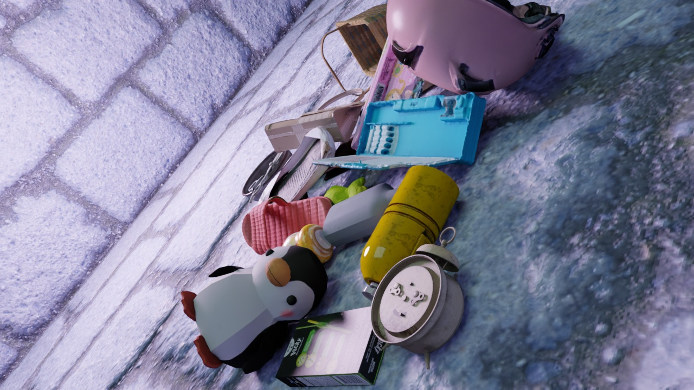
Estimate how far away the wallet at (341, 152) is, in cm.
98.1
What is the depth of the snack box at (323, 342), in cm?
57.5
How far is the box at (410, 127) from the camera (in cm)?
71.4
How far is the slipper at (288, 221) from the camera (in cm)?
85.4
